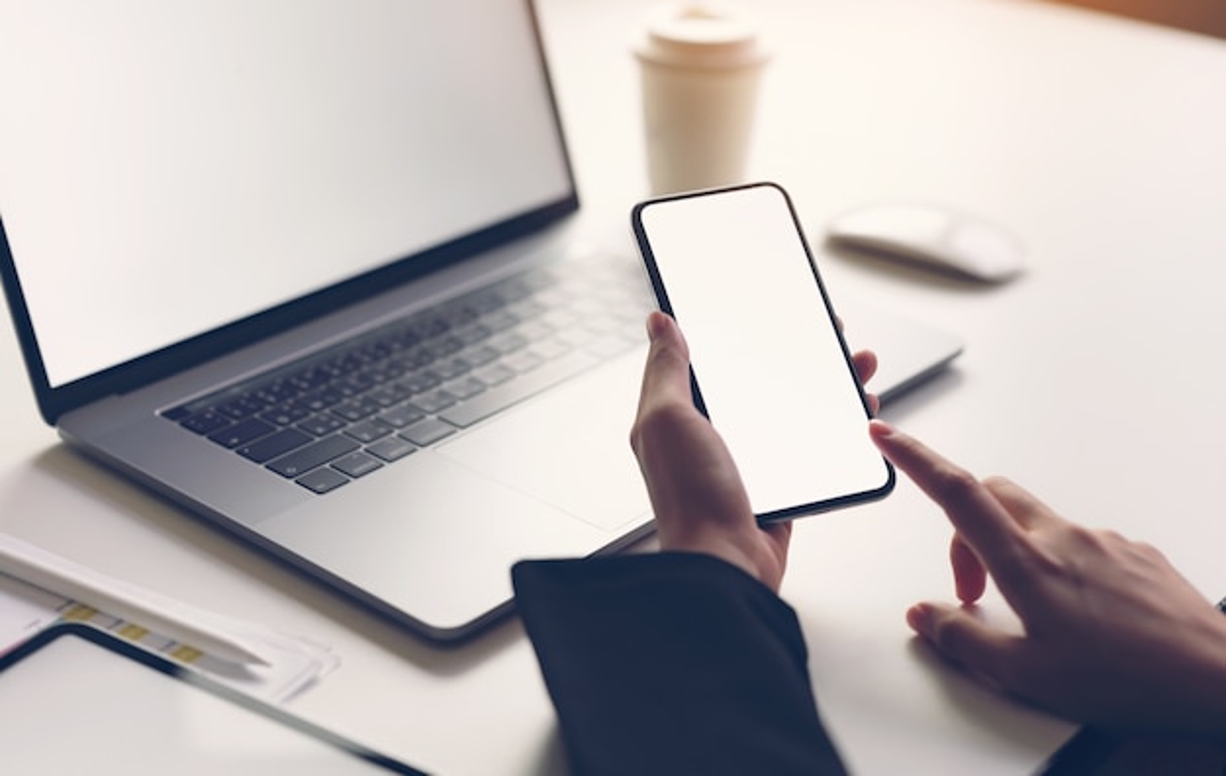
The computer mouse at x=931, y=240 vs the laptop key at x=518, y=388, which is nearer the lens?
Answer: the laptop key
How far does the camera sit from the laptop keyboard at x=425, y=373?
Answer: 982 millimetres
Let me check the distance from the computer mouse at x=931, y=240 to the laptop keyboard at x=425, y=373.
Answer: 321 millimetres
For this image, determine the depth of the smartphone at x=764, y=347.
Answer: 861 millimetres
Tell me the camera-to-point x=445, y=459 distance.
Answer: 906 millimetres
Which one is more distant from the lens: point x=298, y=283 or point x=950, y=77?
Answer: point x=950, y=77
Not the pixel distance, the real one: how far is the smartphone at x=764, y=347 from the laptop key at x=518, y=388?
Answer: 155 millimetres
